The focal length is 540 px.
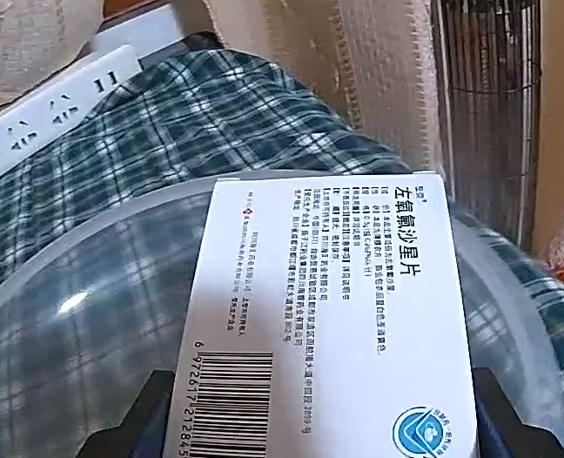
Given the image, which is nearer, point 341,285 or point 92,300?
point 341,285

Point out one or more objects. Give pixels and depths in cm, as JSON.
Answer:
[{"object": "white box", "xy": [332, 376], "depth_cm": 10.7}]

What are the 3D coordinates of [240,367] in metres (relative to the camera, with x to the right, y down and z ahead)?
(-0.009, 0.029, 0.111)

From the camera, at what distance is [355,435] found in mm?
98

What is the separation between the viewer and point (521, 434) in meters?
0.087

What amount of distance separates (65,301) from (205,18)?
0.394 m

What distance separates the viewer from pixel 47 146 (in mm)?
418

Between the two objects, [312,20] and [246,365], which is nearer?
[246,365]

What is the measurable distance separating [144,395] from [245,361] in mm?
23

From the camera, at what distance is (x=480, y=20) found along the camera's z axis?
46.8 cm

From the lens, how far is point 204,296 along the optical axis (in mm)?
124

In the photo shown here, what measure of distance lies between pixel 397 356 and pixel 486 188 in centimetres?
55.9

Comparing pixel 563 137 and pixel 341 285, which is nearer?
pixel 341 285

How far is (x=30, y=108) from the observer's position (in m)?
0.401

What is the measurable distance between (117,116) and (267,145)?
0.176 metres

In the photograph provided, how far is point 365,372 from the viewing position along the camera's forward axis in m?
0.106

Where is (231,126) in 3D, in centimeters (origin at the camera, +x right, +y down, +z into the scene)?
(-3.3, -6.6, 34.4)

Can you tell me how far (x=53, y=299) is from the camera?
0.233 metres
